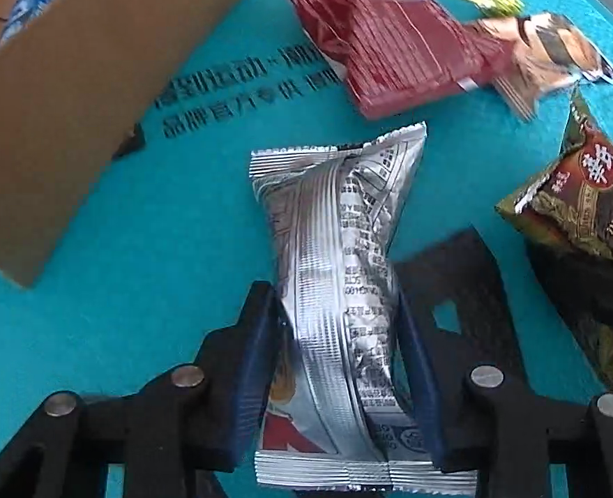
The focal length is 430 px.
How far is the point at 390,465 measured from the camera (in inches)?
3.75

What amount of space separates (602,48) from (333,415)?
0.312 metres

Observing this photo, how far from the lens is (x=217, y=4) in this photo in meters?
0.189

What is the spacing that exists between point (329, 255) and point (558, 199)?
0.259 ft

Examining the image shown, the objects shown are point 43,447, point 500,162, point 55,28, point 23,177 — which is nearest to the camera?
point 43,447

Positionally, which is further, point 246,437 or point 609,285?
point 609,285

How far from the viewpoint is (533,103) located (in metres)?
0.180

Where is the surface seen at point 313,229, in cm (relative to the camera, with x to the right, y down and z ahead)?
(0.2, -0.5, 11.4)

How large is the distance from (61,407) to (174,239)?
0.311ft

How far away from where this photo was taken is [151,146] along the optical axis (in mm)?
172

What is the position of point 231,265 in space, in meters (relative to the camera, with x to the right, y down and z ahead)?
(-0.027, 0.006, 0.155)

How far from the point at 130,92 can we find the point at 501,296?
0.558 ft

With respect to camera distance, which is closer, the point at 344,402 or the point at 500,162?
the point at 344,402

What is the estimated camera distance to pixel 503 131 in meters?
0.192

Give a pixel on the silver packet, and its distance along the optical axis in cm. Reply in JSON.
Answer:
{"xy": [345, 273], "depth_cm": 10.8}

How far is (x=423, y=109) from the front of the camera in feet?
0.627

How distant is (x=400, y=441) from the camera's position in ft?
0.315

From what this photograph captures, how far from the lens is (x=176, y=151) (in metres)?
0.172
